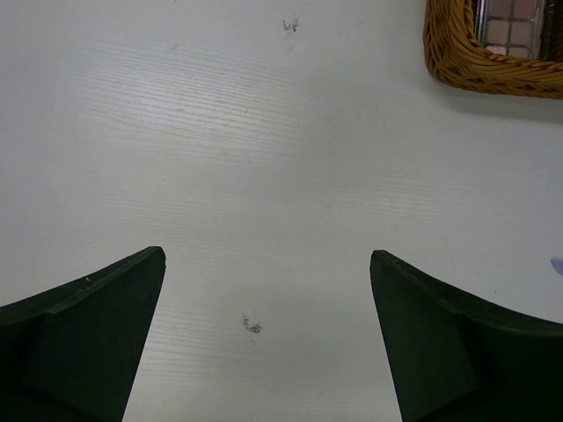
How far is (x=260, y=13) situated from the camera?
0.301 metres

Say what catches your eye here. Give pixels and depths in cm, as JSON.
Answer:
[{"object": "palette", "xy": [511, 21], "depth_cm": 29.1}]

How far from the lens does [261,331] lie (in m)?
0.309

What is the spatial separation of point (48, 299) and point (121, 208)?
223 millimetres

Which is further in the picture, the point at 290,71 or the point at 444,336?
the point at 290,71

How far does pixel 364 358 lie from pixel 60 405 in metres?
0.285

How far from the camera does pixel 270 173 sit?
0.306 metres

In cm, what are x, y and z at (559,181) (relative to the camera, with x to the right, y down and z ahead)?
(27.5, -3.4, 33.2)

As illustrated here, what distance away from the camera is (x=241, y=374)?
0.309m

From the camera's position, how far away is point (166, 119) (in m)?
0.296

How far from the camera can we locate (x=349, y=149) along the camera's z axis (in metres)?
0.311

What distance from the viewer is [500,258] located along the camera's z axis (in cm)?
32.8

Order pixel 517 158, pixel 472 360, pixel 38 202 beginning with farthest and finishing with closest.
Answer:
pixel 517 158 → pixel 38 202 → pixel 472 360

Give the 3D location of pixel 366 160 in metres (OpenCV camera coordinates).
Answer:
(0.081, -0.051, 0.313)

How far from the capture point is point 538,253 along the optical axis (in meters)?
0.332

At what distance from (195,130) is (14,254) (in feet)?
0.611

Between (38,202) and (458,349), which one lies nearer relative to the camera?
(458,349)

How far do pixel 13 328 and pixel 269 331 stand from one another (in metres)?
0.261
